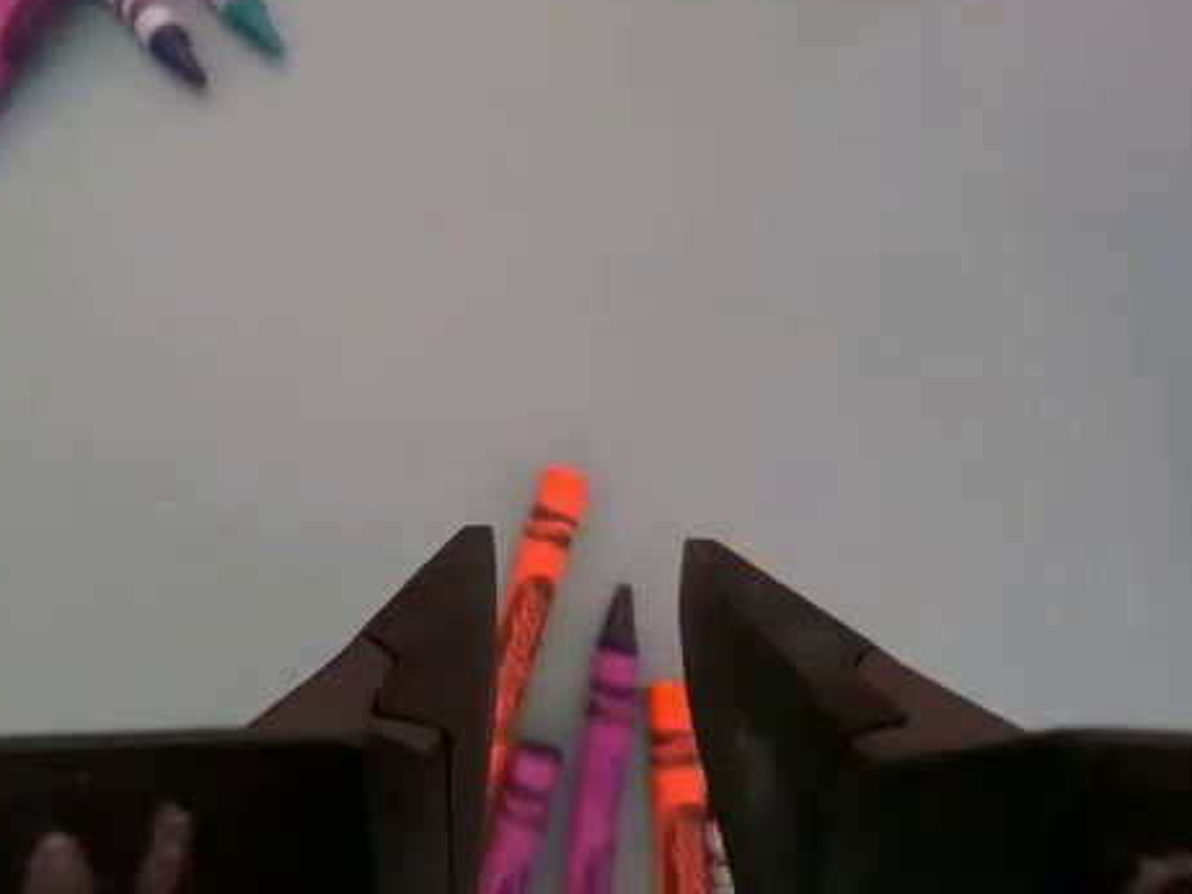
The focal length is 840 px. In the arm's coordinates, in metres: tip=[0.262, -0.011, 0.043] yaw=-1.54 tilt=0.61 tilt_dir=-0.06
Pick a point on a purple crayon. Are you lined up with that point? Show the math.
Purple crayon: pixel (614, 683)
Going straight down, the gripper lands at: (556, 600)
Error right in the image ≈ 0.011 m
Error up in the image ≈ -0.015 m
Image right, in the arm's axes = (cos(yaw), sin(yaw)) = (cos(-1.54), sin(-1.54)) = (0.031, -1.000)
Image up, in the arm's axes = (-sin(yaw), cos(yaw)) = (1.000, 0.031)
Move = error right × image right + error up × image up = 0.011 × (0.031, -1.000) + (-0.015) × (1.000, 0.031) = (-0.015, -0.011) m
New position = tip + move = (0.262, -0.011) + (-0.015, -0.011) = (0.247, -0.022) m
Distance to move = √((-0.015)² + (-0.011)²) = 0.019 m
Lined up (within 0.02 m)? 0.019 < 0.02, so yes
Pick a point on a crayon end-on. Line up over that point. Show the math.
Crayon end-on: pixel (171, 42)
Going straight down, the gripper lands at: (556, 600)
Error right in the image ≈ -0.080 m
Error up in the image ≈ 0.111 m
Image right, in the arm's axes = (cos(yaw), sin(yaw)) = (cos(-1.54), sin(-1.54)) = (0.031, -1.000)
Image up, in the arm's axes = (-sin(yaw), cos(yaw)) = (1.000, 0.031)
Move = error right × image right + error up × image up = -0.080 × (0.031, -1.000) + 0.111 × (1.000, 0.031) = (0.109, 0.083) m
New position = tip + move = (0.262, -0.011) + (0.109, 0.083) = (0.371, 0.072) m
Distance to move = √(0.109² + 0.083²) = 0.137 m
Lined up to begin with (within 0.02 m)? 0.137 ≥ 0.02, so no
